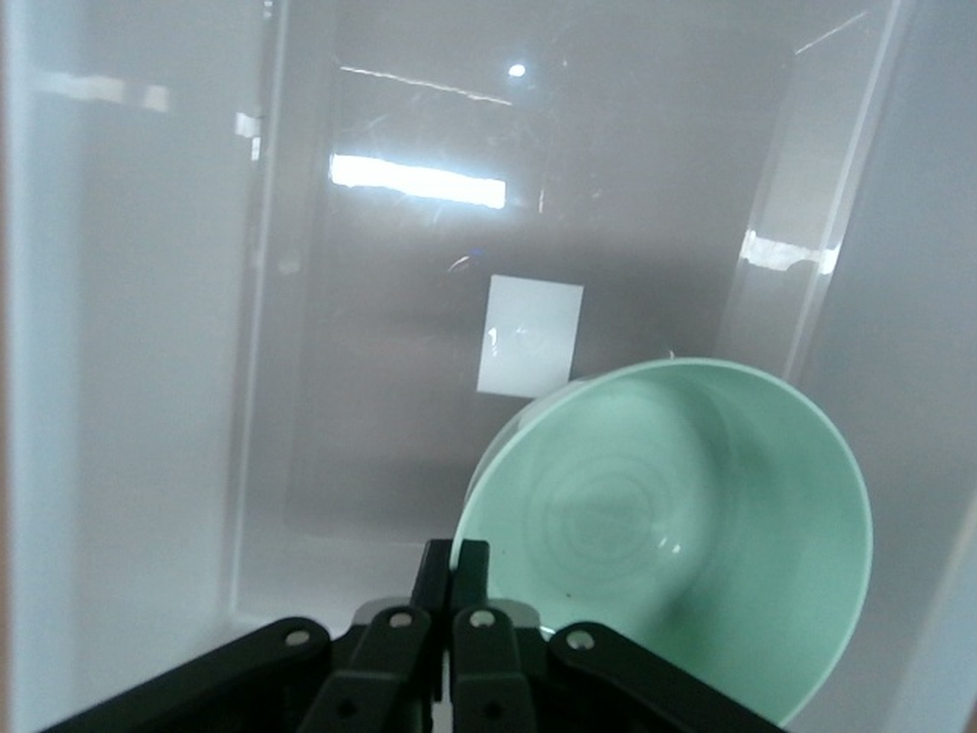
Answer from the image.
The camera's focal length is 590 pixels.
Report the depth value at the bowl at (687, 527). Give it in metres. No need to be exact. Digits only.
0.22

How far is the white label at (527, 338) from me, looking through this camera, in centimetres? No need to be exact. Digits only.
23

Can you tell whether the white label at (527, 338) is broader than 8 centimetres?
No.

